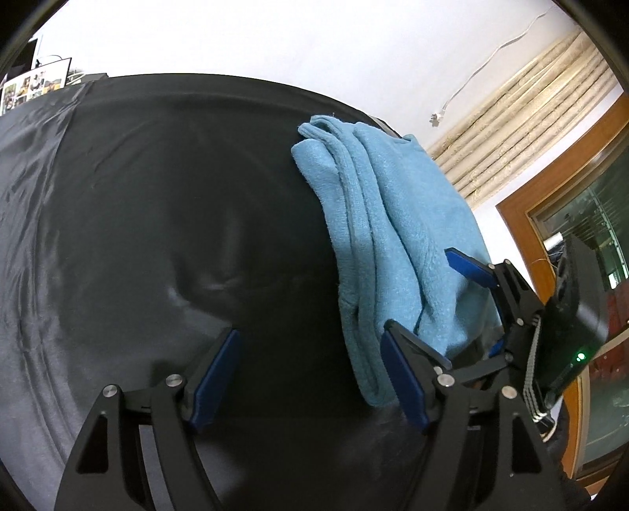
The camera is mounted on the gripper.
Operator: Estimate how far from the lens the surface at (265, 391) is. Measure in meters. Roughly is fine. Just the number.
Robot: 0.11
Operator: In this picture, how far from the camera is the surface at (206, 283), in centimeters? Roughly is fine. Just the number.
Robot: 12
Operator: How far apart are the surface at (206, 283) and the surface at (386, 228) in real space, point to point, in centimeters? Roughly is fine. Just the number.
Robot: 12
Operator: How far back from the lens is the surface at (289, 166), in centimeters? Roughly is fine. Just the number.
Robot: 20
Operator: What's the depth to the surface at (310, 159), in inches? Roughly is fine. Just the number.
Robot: 8
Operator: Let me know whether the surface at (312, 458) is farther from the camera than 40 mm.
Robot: Yes.
